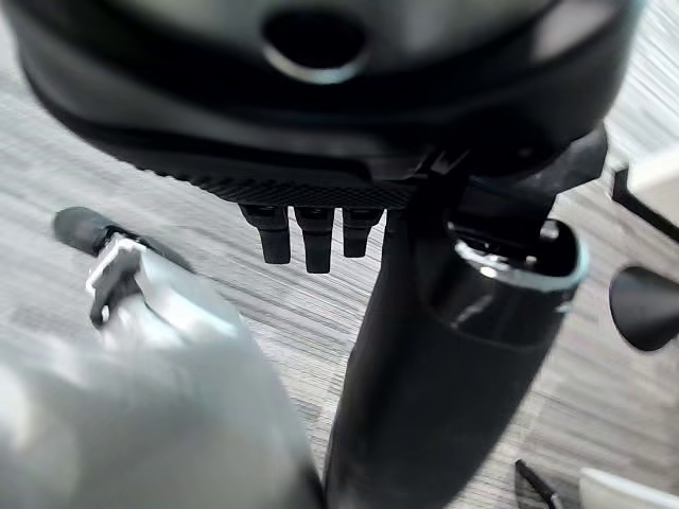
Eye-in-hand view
- pixel <404, 470> vs pixel <97, 437> nearer: pixel <404, 470>
- pixel <500, 76> range from camera: 48 millimeters
- pixel <612, 138> distance from lens: 827 millimeters
- nearest pick (pixel <343, 158>, pixel <262, 269>): pixel <343, 158>
- pixel <326, 223> to pixel <500, 76> dist: 82 millimeters
